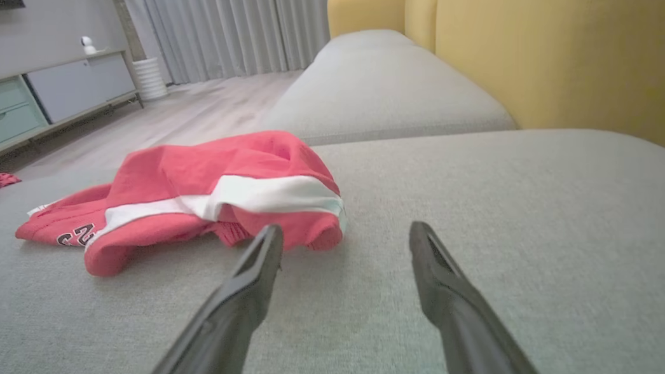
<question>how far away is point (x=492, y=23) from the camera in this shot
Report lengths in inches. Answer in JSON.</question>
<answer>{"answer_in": 29.9}</answer>
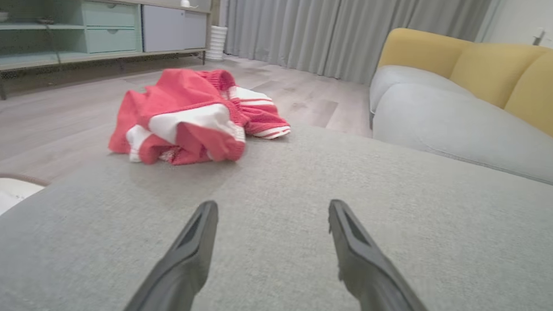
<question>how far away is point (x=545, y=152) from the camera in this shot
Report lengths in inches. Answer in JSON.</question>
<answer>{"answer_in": 27.3}</answer>
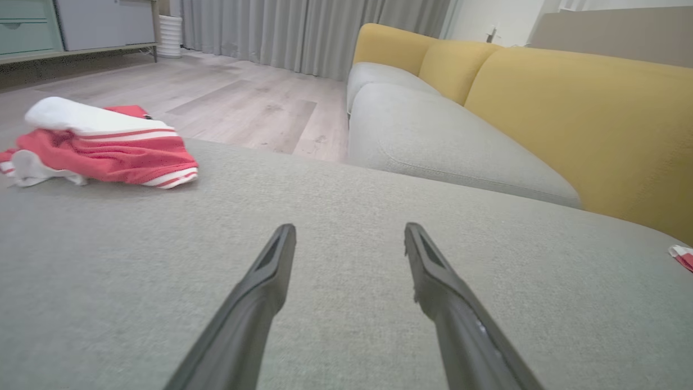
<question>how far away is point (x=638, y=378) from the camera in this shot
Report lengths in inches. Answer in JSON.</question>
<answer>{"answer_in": 7.4}</answer>
